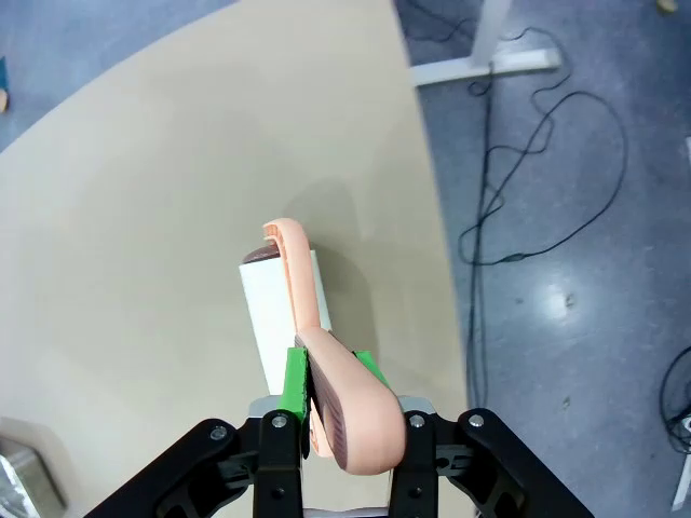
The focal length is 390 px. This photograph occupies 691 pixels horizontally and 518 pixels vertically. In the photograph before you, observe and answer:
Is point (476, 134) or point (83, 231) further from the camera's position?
point (476, 134)

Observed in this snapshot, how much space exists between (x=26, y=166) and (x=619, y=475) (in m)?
1.82

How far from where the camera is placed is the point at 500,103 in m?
1.02

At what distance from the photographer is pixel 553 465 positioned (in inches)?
44.46

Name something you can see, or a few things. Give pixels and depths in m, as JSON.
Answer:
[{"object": "roller", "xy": [265, 317], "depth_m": 0.196}]

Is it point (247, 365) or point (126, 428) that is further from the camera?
point (126, 428)

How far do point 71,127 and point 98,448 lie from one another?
318mm

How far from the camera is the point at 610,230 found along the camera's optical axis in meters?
1.00

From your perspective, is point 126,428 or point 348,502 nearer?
point 348,502

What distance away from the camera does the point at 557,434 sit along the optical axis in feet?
3.65

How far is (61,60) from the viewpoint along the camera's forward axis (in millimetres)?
1290

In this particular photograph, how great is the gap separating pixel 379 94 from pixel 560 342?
112.8 centimetres

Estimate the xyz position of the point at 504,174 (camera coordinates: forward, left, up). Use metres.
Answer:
(1.050, -0.457, 0.264)

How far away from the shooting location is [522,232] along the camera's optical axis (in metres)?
1.06

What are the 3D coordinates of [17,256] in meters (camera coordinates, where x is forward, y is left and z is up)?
(0.313, 0.351, 0.010)

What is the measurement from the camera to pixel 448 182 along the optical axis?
108.9 cm

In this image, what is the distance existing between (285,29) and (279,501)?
259 mm

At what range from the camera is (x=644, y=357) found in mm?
1021
